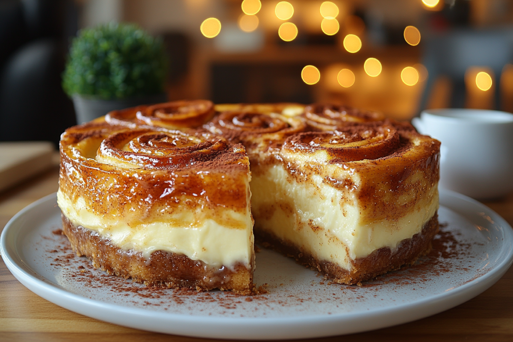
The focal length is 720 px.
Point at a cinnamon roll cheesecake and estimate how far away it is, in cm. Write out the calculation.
Location: (207, 205)
Endpoints: (58, 193), (435, 190)
Apparent size = sqrt((435 - 58)^2 + (193 - 190)^2) = 377 px
Actual size ≈ 19.5 cm
Distance = focal length * actual size / apparent size = 720 * 19.5 / 377 = 37.2 cm
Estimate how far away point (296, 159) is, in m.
0.395
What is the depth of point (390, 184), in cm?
36.0
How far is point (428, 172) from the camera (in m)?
0.384
